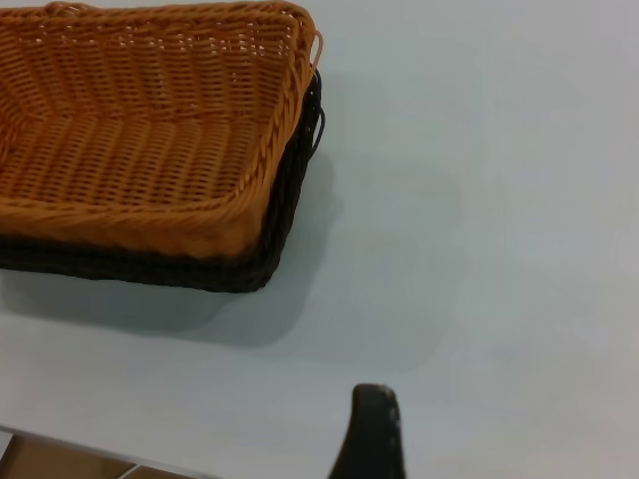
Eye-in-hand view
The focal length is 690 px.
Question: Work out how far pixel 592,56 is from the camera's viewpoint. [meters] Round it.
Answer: I'd say 0.65 m.

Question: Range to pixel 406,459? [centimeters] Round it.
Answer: The depth is 46 cm.

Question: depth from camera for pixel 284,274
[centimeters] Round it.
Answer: 54 cm, roughly.

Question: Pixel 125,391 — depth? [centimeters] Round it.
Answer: I'd estimate 50 cm.

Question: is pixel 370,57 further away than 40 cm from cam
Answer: yes

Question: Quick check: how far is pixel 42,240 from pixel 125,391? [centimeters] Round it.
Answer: Best guess: 12 cm.

